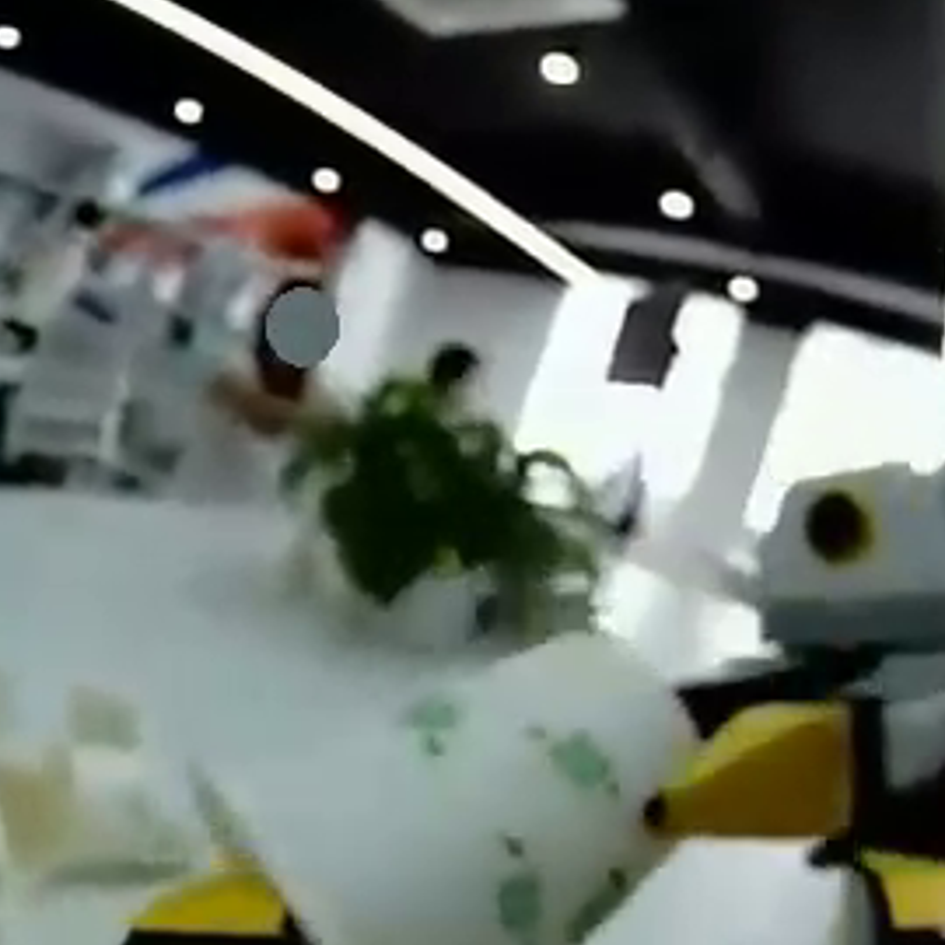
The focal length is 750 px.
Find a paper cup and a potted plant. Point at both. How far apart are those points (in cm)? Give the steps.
Paper cup: at (502, 778), depth ≈ 12.3 cm
Potted plant: at (470, 533), depth ≈ 83.2 cm
Difference across the image ≈ 11.3 cm
Depth difference = 83.2 - 12.3 = 70.9 cm
Straight-line distance = √(difference across the image² + depth difference²) = √(11.3² + 70.9²) = 71.8 cm
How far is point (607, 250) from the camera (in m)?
5.56
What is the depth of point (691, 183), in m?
4.12
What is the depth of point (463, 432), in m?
0.86
